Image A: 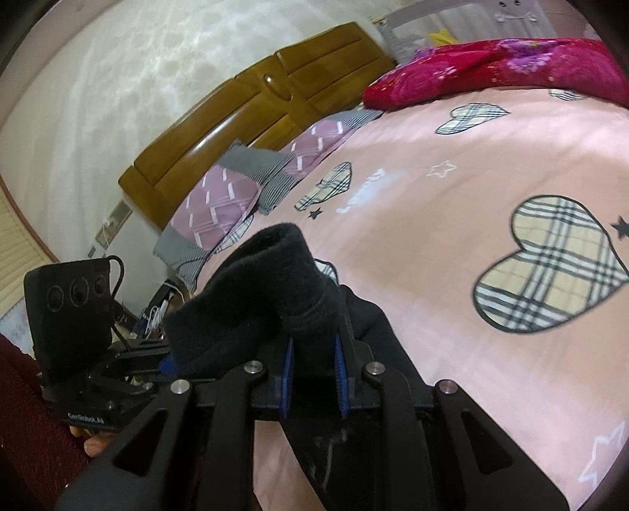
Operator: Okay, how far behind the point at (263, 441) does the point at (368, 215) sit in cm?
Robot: 19.5 centimeters
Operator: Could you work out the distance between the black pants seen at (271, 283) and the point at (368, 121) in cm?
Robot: 93.8 centimeters
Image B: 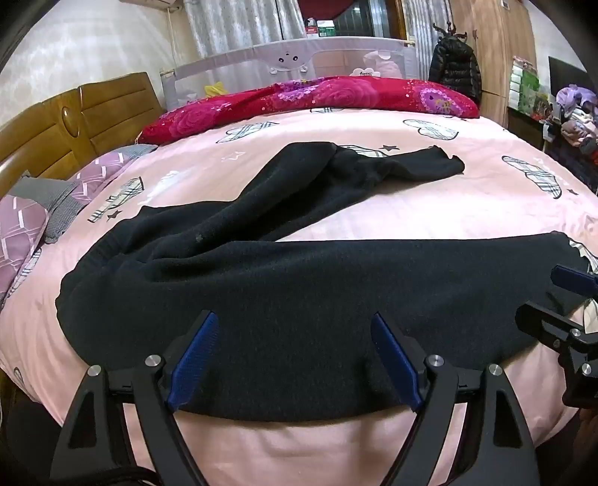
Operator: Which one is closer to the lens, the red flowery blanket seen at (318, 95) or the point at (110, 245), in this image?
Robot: The point at (110, 245)
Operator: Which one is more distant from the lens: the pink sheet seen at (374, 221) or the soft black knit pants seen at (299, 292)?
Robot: The pink sheet
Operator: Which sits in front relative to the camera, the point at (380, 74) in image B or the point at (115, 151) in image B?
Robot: The point at (115, 151) in image B
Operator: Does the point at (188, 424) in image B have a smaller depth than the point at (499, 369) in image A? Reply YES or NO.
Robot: YES
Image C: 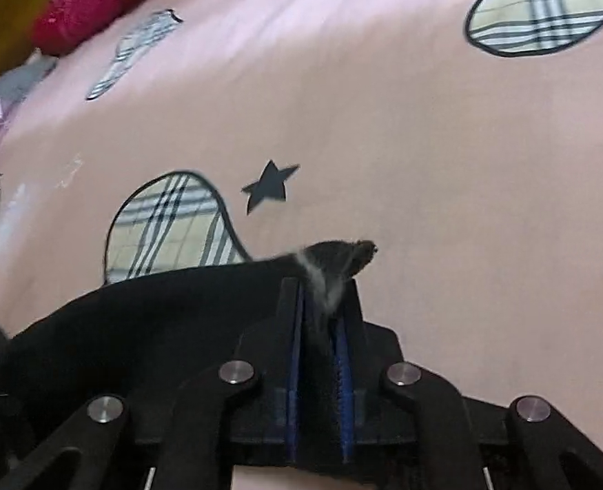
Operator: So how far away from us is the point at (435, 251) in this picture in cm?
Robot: 21.1 centimeters
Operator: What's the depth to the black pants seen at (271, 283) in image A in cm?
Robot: 9.9 centimeters
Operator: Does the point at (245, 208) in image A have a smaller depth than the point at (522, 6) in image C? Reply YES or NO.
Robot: NO
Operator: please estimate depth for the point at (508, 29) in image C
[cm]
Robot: 24.7 centimeters
